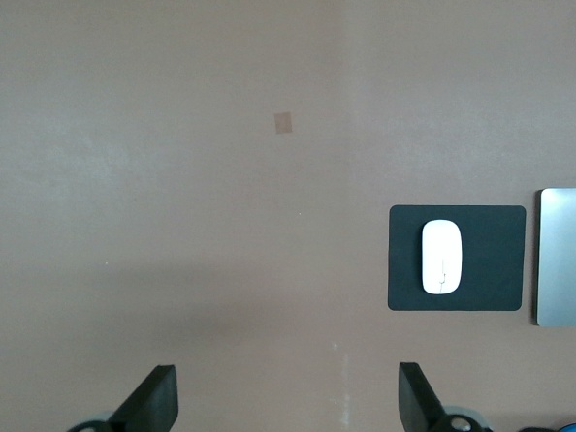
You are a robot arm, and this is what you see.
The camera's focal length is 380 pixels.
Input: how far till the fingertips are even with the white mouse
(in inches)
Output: 15.7 in
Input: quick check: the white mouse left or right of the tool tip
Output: right
